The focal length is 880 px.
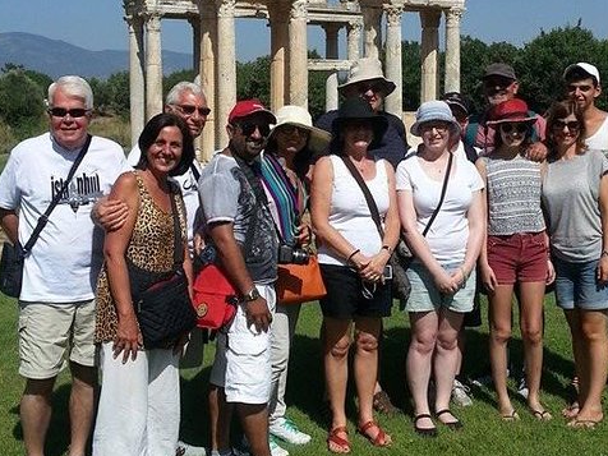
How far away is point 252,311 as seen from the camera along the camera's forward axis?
5160mm

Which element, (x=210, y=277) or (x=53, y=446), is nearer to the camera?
(x=210, y=277)

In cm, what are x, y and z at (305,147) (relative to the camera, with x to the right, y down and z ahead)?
(1, -55, 600)

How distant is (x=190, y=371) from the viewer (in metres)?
7.77

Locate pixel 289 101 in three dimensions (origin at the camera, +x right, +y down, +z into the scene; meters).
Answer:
(-0.43, -3.70, 25.83)

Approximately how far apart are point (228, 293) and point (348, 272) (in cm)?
89

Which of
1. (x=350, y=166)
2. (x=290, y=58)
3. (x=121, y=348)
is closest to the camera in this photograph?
(x=121, y=348)

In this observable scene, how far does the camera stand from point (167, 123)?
4849 millimetres

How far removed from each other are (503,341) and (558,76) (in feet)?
163

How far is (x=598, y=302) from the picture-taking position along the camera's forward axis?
6.08 meters

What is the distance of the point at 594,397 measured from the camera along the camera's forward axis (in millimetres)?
6165

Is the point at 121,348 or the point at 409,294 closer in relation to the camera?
the point at 121,348

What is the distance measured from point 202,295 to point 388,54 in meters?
22.1

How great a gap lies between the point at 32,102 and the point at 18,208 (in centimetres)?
5985

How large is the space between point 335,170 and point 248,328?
117cm

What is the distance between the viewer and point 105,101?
7233cm

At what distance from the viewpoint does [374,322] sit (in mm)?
5849

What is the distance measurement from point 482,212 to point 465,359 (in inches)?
89.6

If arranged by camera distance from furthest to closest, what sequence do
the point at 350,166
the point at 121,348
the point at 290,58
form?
1. the point at 290,58
2. the point at 350,166
3. the point at 121,348

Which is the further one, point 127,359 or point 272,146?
point 272,146

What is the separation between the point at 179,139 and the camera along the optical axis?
4.88 meters

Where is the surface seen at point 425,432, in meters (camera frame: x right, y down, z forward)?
(0.84, 1.41, 6.05)

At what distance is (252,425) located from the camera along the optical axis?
524cm
